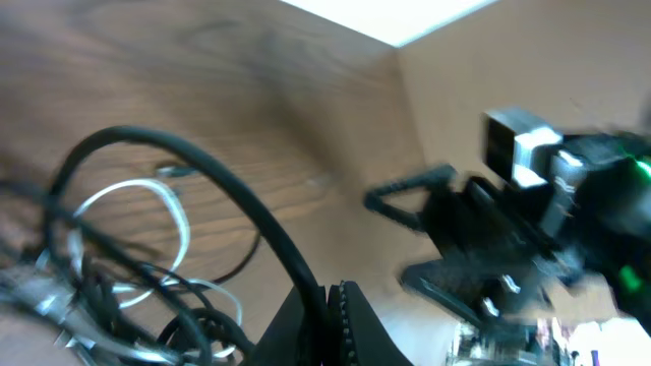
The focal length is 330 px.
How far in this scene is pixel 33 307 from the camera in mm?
234

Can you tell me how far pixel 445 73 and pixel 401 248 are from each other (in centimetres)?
48.7

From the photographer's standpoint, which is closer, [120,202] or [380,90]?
[120,202]

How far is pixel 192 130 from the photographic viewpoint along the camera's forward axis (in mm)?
368

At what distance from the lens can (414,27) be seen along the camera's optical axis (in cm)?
84.4

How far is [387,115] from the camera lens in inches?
31.43

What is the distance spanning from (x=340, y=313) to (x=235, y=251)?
32.4 centimetres

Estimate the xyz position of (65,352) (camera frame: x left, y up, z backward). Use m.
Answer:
(0.195, -0.125, -0.243)

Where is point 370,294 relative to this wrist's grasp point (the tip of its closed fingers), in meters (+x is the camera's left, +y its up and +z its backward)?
(-0.077, -0.162, -0.490)

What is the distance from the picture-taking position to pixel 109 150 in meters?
0.295

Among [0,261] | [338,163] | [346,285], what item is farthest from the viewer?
[338,163]

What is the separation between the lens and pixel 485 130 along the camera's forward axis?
0.766 feet

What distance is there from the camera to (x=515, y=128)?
0.206 meters

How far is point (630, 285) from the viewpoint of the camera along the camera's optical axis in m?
0.229

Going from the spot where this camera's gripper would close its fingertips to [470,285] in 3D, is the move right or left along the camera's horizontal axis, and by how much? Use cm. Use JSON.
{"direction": "right", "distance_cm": 9.1}

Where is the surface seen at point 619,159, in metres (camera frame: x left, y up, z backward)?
(-0.189, 0.016, -0.212)

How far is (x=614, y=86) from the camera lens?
2.274ft

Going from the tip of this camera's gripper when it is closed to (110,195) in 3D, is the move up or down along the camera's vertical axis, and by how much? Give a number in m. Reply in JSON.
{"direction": "up", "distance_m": 0.023}

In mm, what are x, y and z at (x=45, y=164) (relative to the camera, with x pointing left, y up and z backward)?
(221, 15, -256)

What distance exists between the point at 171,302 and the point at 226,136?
198 mm

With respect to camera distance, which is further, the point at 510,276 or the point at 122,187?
the point at 122,187

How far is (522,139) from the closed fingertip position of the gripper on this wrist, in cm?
16.9

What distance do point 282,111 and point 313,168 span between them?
0.101 m

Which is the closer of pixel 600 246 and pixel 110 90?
pixel 600 246

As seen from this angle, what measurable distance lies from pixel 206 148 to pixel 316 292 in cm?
33.1

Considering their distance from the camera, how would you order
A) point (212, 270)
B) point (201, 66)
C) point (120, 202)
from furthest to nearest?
point (201, 66)
point (212, 270)
point (120, 202)

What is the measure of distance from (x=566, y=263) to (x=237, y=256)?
31.2 cm
